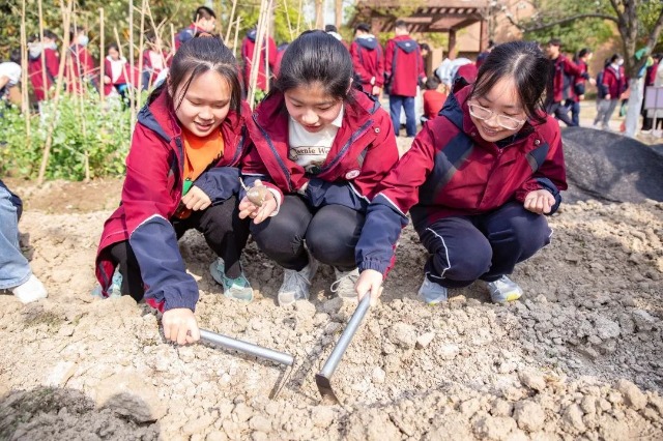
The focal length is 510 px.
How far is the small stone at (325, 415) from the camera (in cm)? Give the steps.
Opposite edges: (310, 415), (335, 414)
True span ≈ 7.1 cm
Span in pixels = sqrt((335 - 310)^2 + (415 - 414)^2) = 25 px
Depth = focal length * true span / span in pixels = 510 * 7.1 / 25 = 144.8 cm
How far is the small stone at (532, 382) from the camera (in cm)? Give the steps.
Opposite edges: (518, 374), (546, 386)
True span ≈ 8.6 cm
Span in pixels = sqrt((546 - 518)^2 + (386 - 374)^2) = 30 px
Depth = focal length * true span / span in pixels = 510 * 8.6 / 30 = 146.2 cm
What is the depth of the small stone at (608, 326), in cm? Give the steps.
Opposite edges: (594, 328), (620, 328)
True span ≈ 8.9 cm
Span in pixels = 620 - 594 = 26 px
Depth = focal length * true span / span in pixels = 510 * 8.9 / 26 = 174.6 cm
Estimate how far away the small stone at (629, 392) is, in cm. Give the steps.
Opposite edges: (619, 379), (643, 408)
True span ≈ 9.8 cm
Span in pixels = sqrt((643 - 619)^2 + (408 - 379)^2) = 38 px
Depth = focal length * true span / span in pixels = 510 * 9.8 / 38 = 131.5 cm
